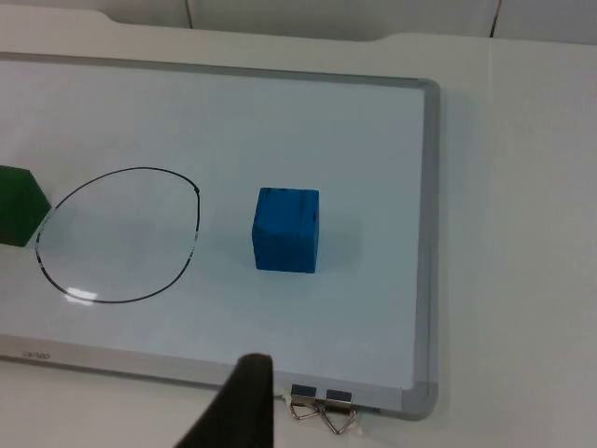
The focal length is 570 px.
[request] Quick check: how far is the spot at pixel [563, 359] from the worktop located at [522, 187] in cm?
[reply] Around 17.8 cm
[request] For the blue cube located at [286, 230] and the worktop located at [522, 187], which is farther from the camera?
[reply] The worktop
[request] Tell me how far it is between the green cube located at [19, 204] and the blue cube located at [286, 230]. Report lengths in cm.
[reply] Around 23.3 cm
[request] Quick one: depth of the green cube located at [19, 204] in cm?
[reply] Around 48.3 cm
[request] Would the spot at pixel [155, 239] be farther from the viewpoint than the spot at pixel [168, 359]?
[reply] Yep
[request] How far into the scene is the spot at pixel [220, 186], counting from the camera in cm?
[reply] Around 53.6 cm
